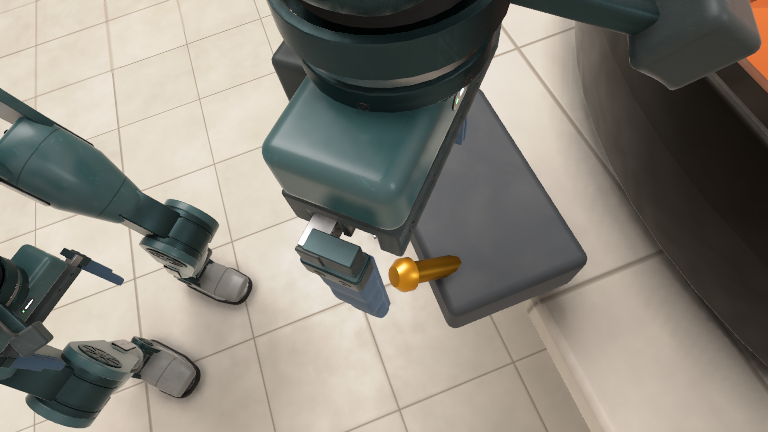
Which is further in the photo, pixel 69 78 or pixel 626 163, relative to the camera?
pixel 69 78

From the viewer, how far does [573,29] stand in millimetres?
561

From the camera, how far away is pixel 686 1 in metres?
0.11

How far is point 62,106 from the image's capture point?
1619 millimetres

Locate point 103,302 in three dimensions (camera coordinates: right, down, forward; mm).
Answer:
(-809, 249, 1256)

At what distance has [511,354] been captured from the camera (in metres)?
1.08

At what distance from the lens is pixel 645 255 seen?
0.43m

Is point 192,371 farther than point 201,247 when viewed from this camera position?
Yes

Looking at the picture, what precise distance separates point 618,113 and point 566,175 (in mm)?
100

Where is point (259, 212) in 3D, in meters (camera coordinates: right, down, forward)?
(-0.380, -0.011, 1.330)

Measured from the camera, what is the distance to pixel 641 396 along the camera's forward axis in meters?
0.37

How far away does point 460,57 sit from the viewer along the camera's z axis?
11.3 centimetres

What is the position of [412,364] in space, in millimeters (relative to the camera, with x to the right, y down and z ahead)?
(71, 372, 1091)

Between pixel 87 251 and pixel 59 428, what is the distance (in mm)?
494

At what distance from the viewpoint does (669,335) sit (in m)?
0.39

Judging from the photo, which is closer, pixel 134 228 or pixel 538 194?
pixel 538 194

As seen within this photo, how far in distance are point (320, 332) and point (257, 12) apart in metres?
1.30

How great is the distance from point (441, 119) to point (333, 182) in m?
0.04

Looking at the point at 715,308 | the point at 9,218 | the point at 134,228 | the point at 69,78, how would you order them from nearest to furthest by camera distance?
the point at 715,308 < the point at 134,228 < the point at 9,218 < the point at 69,78

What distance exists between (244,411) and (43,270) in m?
0.75

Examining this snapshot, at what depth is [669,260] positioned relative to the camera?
421mm

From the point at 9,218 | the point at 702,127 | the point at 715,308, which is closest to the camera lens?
the point at 702,127

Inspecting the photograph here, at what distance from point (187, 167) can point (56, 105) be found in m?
0.66
